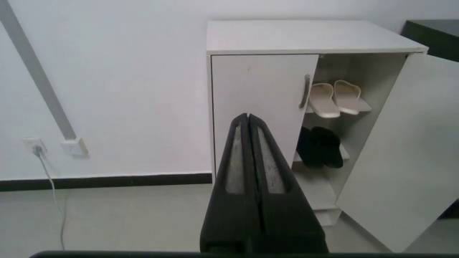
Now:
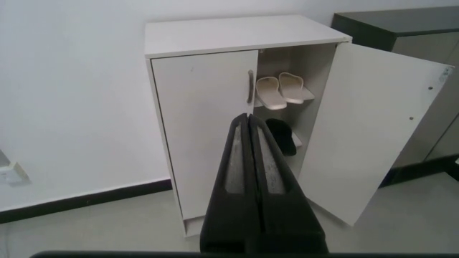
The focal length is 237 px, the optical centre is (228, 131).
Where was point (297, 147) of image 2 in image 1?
[344, 160]
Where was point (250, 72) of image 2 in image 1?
[307, 76]
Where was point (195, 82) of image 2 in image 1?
[250, 82]
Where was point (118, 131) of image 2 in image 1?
[168, 121]
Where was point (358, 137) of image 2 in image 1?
[418, 159]
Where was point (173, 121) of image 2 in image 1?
[224, 117]
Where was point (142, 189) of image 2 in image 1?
[181, 179]
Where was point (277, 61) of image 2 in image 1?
[334, 68]
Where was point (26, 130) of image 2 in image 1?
[92, 111]
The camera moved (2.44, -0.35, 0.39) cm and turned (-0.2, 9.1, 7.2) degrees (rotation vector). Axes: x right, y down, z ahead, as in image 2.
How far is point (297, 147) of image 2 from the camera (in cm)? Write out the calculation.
Same point in image 1: (344, 160)
Lens distortion: small
Corrected for the turn = (344, 160) rotated by (0.2, -9.1, -7.2) degrees = (303, 146)
Shift in x = 303 - 297 = 6 px, too small to triangulate
Estimated depth ~ 86.3 cm
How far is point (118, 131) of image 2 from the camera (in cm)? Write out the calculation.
Same point in image 1: (168, 121)
Lens distortion: small
Corrected for the turn = (168, 121) rotated by (0.2, -9.1, -7.2) degrees = (125, 130)
Shift in x = 125 - 118 = 7 px, too small to triangulate
Estimated depth ~ 84.7 cm
